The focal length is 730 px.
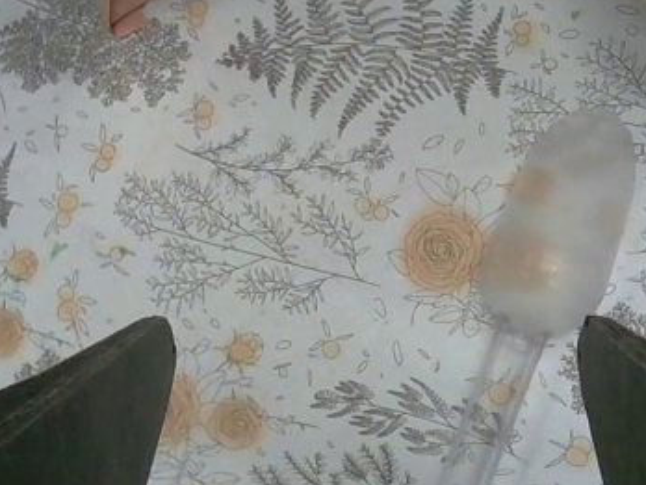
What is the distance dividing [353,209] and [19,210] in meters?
0.194

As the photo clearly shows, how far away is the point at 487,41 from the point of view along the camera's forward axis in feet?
1.245

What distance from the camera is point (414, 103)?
385 millimetres

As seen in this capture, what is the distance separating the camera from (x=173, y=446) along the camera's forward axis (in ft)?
1.298

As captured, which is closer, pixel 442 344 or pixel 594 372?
pixel 594 372

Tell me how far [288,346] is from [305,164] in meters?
0.097

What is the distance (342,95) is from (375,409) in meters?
0.167

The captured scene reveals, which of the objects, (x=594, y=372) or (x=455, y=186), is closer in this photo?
(x=594, y=372)

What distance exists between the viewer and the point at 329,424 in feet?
1.241

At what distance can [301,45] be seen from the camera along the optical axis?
40.2cm

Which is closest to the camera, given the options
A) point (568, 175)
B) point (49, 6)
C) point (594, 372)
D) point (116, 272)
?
point (594, 372)

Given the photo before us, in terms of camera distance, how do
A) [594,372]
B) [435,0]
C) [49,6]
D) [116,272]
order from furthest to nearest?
1. [49,6]
2. [116,272]
3. [435,0]
4. [594,372]

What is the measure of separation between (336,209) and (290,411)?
0.109 meters

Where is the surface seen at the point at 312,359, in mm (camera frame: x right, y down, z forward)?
(-5, 61, 383)

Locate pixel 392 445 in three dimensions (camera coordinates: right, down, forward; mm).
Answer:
(36, 103, 370)

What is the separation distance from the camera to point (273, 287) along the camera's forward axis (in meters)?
0.392

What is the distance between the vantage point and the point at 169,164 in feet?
1.353

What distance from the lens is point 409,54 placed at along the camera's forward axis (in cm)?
38.8

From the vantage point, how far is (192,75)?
1.361 ft

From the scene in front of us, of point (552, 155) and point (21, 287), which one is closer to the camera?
point (552, 155)

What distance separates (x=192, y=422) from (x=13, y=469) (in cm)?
31.5

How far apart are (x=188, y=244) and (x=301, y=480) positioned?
0.457ft

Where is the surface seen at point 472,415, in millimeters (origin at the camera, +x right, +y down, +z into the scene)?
(75, 87, 362)
